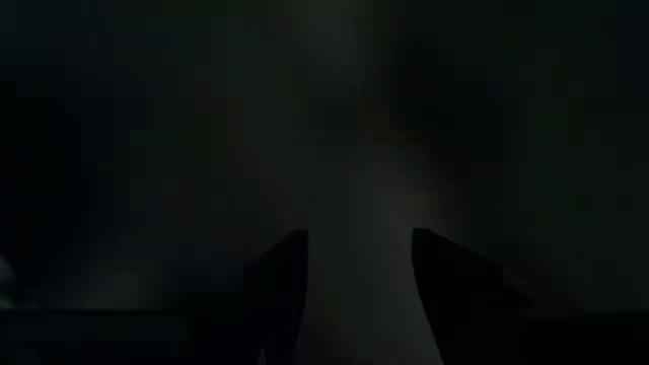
depth at the surface at (460, 138) (millimeters): 163
depth at the surface at (314, 274) (millimeters): 210
depth at the surface at (111, 266) (millimeters): 247
depth at the surface at (492, 29) (millimeters): 145
depth at the surface at (210, 209) (millimeters): 210
depth at the surface at (137, 245) (millimeters): 235
lens-to-surface at (420, 53) distance (millimeters): 155
3D distance between the surface at (210, 209) and the surface at (137, 245) (millimeters): 72
